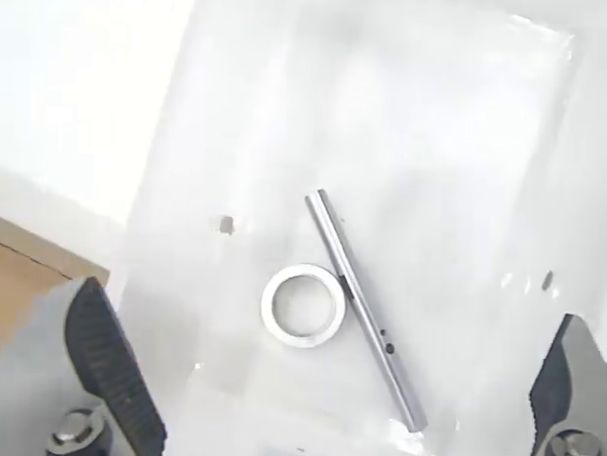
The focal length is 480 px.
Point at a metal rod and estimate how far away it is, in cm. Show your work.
Position in the image: (317, 203)
Edge pixels: (312, 193), (419, 430)
Size in pixels = sqrt((419 - 312)^2 + (430 - 193)^2) = 260 px
True size: about 15.6 cm
Depth = focal length * true size / size in pixels = 480 * 15.6 / 260 = 28.8 cm
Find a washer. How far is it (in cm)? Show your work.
Position in the image: (321, 275)
Edge pixels: (260, 306), (345, 306)
Size in pixels = 345 - 260 = 85 px
True size: about 5.2 cm
Depth = focal length * true size / size in pixels = 480 * 5.2 / 85 = 29.4 cm
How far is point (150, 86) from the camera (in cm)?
29.6
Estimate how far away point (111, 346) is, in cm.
10.9
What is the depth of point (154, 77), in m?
0.296
